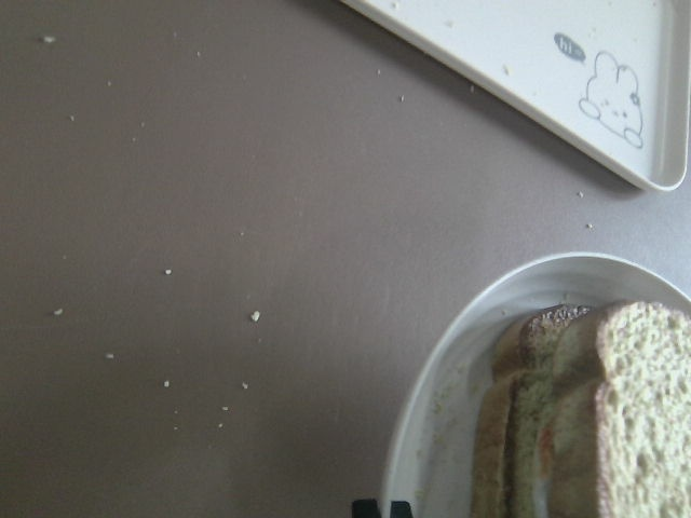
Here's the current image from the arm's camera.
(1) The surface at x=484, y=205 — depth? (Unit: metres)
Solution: 0.278
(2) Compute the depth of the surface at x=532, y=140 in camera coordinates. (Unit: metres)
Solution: 0.305
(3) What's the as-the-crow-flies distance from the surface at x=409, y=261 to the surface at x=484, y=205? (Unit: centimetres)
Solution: 6.1
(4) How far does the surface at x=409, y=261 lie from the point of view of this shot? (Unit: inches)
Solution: 9.9
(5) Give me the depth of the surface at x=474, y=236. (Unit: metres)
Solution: 0.270
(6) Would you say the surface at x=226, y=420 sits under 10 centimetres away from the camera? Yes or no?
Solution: no
